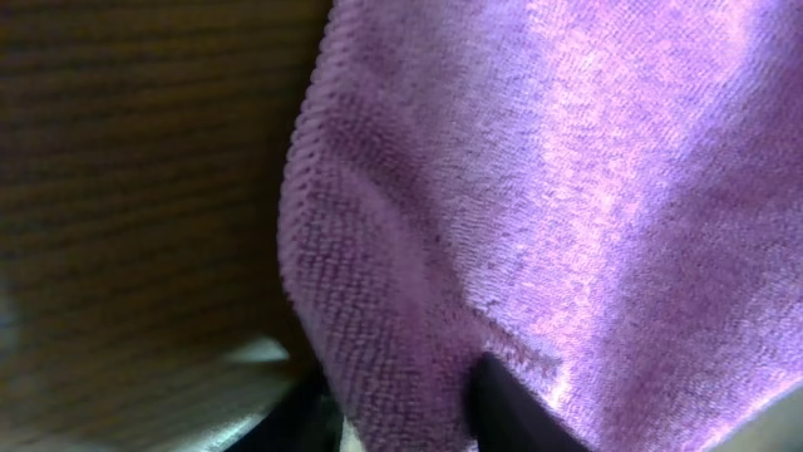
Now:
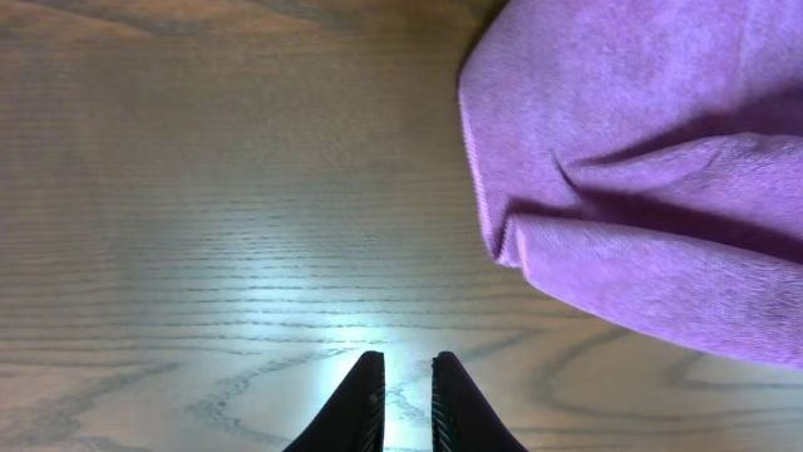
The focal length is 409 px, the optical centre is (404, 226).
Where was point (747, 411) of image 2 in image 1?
out of view
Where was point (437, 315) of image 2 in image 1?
out of view
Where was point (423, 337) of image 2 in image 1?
out of view
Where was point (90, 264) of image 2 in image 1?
out of view
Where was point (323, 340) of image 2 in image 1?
out of view
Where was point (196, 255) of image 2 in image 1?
out of view
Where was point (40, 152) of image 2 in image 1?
out of view
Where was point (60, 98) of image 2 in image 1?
out of view
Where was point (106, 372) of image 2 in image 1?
out of view
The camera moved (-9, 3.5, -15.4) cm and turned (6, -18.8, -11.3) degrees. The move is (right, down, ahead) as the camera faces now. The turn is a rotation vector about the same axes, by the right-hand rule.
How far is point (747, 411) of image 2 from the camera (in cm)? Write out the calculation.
Match in image 1: out of view, so can't triangulate
Estimated depth ~ 29.0 cm
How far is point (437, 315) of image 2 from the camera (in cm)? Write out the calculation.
Match in image 1: out of view, so can't triangulate
Estimated depth ~ 25.0 cm
